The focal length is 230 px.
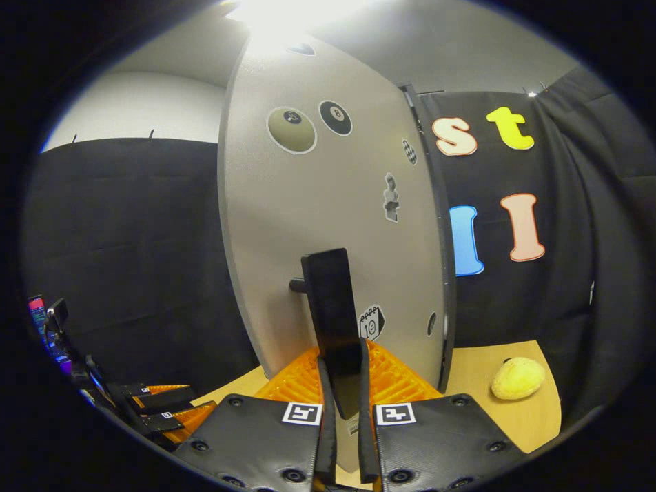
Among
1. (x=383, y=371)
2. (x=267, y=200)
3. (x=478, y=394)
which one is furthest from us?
(x=478, y=394)

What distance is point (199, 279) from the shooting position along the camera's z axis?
797mm

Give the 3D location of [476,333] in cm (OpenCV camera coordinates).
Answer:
(62.7, 42.7, 71.8)

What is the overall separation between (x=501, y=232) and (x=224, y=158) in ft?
3.087

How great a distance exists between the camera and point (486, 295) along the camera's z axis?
0.707 metres

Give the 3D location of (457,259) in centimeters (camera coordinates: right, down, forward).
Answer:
(50.2, 5.7, 75.5)

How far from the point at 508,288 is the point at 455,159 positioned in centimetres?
64.8

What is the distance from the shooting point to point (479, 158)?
70.4 centimetres

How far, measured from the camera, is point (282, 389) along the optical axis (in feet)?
0.258

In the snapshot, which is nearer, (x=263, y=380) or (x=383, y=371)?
(x=383, y=371)

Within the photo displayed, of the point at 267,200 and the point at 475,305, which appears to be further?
the point at 475,305

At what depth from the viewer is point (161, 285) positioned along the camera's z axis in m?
0.679

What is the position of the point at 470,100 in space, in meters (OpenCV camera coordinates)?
(0.666, -0.824, 0.681)

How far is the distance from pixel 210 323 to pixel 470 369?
104.4 centimetres

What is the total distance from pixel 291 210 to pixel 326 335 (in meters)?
0.083

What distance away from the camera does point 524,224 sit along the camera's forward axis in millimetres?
624

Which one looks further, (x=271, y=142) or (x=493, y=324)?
(x=493, y=324)

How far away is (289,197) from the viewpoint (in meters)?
0.130

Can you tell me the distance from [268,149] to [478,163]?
0.944m

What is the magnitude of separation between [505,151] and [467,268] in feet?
2.055

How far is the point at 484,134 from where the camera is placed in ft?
2.227

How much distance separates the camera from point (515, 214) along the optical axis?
25.40 inches

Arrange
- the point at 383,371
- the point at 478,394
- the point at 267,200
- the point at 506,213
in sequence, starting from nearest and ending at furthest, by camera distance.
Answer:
the point at 383,371 → the point at 267,200 → the point at 478,394 → the point at 506,213
